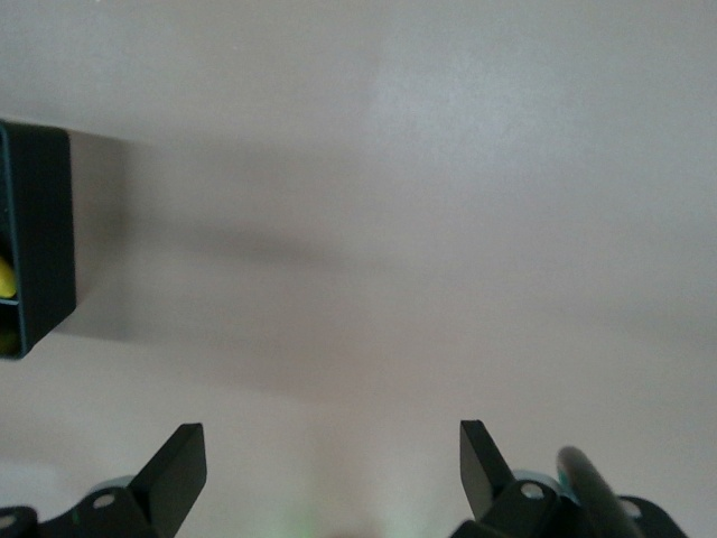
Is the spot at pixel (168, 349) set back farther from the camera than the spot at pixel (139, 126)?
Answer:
Yes
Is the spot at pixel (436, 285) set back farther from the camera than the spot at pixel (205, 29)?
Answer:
Yes
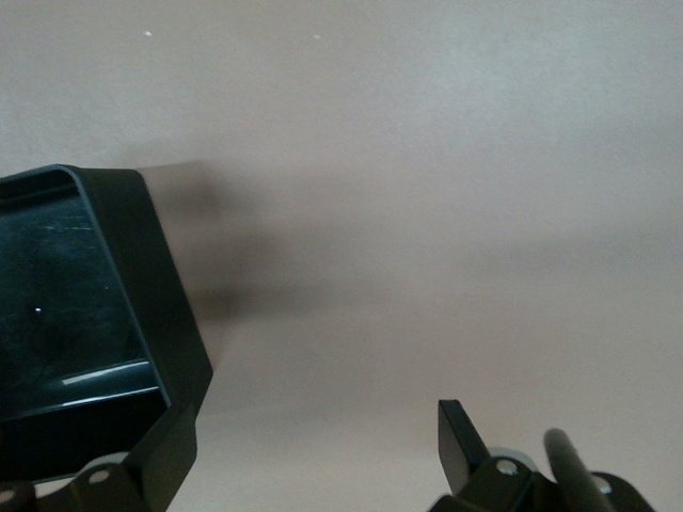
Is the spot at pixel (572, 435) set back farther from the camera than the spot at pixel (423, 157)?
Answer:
Yes
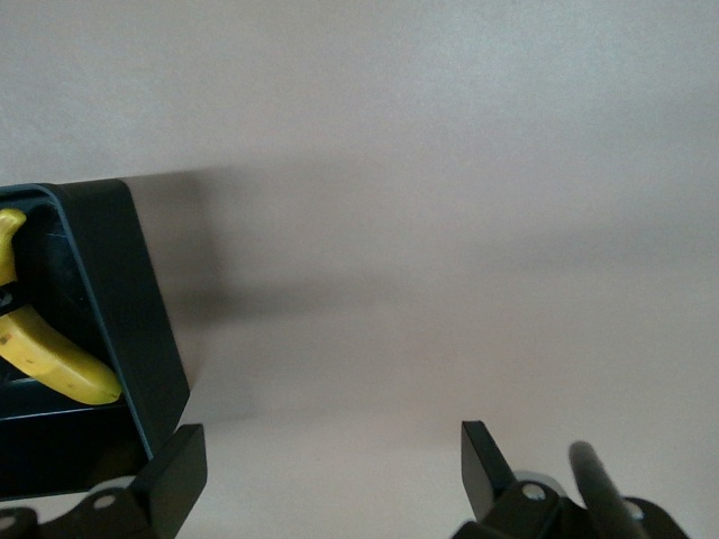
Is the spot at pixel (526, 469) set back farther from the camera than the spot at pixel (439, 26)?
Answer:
Yes
